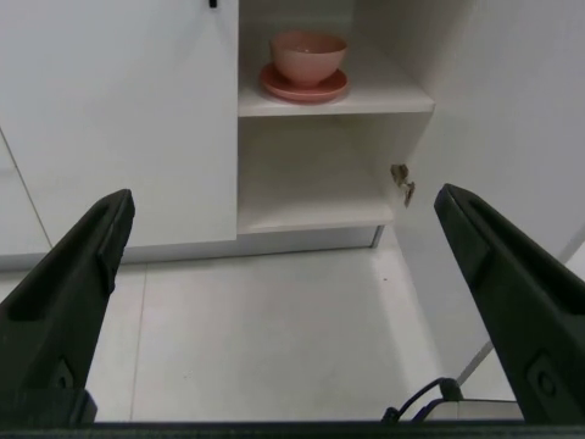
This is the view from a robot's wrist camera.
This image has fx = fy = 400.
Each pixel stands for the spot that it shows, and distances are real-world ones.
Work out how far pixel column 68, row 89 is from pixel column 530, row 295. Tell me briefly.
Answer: They're about 67.6 centimetres apart.
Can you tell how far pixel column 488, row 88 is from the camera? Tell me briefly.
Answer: About 65.6 centimetres from the camera.
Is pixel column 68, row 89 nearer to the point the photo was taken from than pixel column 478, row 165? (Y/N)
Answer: Y
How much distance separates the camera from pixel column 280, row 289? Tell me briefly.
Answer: Looks like 89.7 centimetres.
